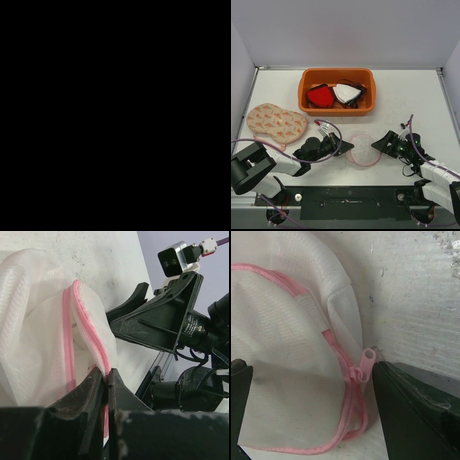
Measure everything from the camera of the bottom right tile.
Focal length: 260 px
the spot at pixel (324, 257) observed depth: 14.2 cm.
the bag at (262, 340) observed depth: 14.1 cm.
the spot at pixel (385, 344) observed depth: 15.7 cm.
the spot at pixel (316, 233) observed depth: 18.6 cm.
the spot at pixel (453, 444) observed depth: 7.0 cm.
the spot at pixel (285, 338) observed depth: 13.9 cm.
